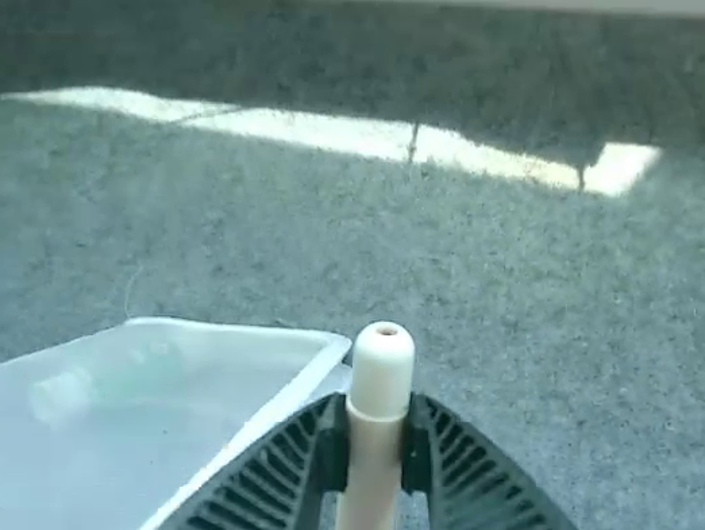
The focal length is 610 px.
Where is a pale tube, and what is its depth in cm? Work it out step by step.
Pixel: (378, 396)
Edges: (349, 466), (400, 472)
Apparent size = sqrt((400 - 349)^2 + (472 - 466)^2) = 51 px
Actual size ≈ 1.1 cm
Depth = focal length * actual size / apparent size = 610 * 1.1 / 51 = 13.2 cm
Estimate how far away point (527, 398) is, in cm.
28.4
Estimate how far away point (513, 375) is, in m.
0.290
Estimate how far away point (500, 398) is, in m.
0.286
